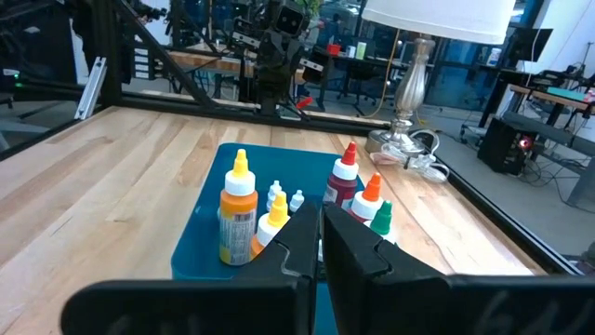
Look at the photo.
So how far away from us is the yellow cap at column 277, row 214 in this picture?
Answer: 22 cm.
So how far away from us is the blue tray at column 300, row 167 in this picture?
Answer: 45 cm.
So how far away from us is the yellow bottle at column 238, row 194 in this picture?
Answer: 27 cm.
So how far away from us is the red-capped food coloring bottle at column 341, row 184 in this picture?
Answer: 31 cm.
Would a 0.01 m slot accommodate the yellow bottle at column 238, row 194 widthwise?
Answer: Nope.
